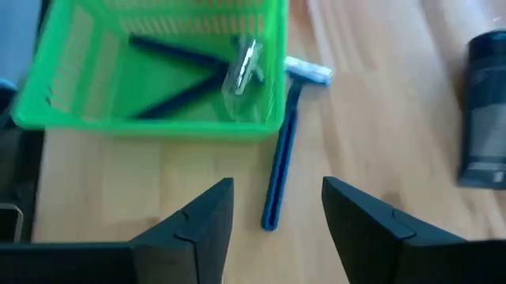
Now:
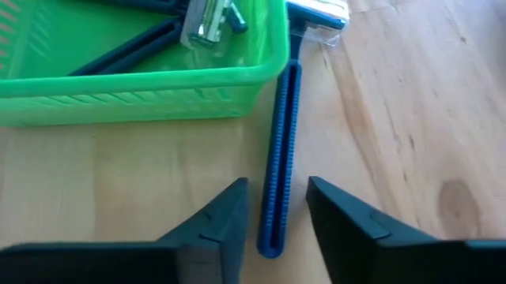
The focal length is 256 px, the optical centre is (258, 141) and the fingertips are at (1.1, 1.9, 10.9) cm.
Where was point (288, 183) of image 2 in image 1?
[283, 184]
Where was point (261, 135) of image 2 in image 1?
[269, 153]
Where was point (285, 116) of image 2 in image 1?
[285, 143]
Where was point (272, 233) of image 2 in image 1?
[270, 215]
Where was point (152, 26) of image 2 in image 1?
[203, 78]
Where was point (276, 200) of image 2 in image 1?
[274, 194]
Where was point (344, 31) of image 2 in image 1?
[330, 86]
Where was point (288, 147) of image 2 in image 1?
[285, 162]
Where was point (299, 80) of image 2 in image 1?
[296, 120]
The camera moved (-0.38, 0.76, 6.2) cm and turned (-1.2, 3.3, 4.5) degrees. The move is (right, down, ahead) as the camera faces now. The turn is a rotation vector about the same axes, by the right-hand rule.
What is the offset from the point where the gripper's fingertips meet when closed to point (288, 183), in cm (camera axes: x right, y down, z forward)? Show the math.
Match in image 1: (283, 184)
Lens distortion: small
Without the rotation = (283, 184) rotated by (1.2, -3.3, -4.5) degrees = (271, 177)
Shift in x = 271 − 288 = -17 px
Pixels from centre = 271 − 258 = 13 px
Depth = (focal length × move right − pixels from centre × move ahead) / shift = (256 × (-0.38) − 13 × 6.2) / (-17) = (-97.28 − 80.6) / (-17) = -177.88 / (-17) = 10.5 cm
Right of the camera = (x − centre x) × depth / focal length = (288 − 258) × 10.5 / 256 = 1.2 cm
Down from the camera = (y − centre y) × depth / focal length = (183 − 141) × 10.5 / 256 = 1.7 cm
Offset = (right, down, depth) − fingertips = (1.2, 1.7, 10.5) − (1.1, 1.9, 10.9) = (0.1, -0.2, -0.4) cm
Would the fingertips close on that exact spot? yes
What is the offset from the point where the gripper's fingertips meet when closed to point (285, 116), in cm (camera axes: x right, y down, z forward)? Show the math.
Match in image 1: (285, 143)
Lens distortion: small
Without the rotation = (285, 143) rotated by (1.2, -3.3, -4.5) degrees = (270, 136)
Shift in y = 136 − 116 = 20 px
Pixels from centre = 136 − 141 = -5 px
Depth = (focal length × move down − pixels from centre × move ahead) / shift = (256 × 0.76 − (-5) × 6.2) / 20 = (194.56 − (-31)) / 20 = 225.56 / 20 = 11.3 cm
Right of the camera = (x − centre x) × depth / focal length = (285 − 258) × 11.3 / 256 = 1.2 cm
Down from the camera = (y − centre y) × depth / focal length = (116 − 141) × 11.3 / 256 = -1.1 cm
Offset = (right, down, depth) − fingertips = (1.2, -1.1, 11.3) − (1.1, 1.9, 10.9) = (0.1, -3.0, 0.4) cm
Would the fingertips close on that exact spot? no
